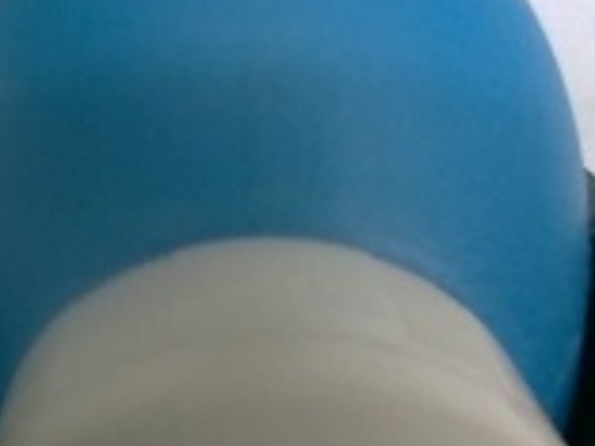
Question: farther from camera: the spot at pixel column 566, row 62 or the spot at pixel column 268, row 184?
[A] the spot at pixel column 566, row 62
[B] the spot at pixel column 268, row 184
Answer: A

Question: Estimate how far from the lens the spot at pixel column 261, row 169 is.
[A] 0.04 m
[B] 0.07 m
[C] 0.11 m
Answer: B

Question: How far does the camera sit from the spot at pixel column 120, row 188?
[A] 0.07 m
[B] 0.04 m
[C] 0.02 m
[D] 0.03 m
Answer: A

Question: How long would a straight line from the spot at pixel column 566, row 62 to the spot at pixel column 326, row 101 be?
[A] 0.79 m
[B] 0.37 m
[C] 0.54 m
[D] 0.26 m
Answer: B

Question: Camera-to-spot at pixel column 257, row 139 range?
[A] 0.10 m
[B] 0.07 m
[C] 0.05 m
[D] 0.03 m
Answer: B

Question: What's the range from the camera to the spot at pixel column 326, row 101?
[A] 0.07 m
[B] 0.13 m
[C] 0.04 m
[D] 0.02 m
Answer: A

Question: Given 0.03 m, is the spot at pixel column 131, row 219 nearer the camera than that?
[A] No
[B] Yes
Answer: A

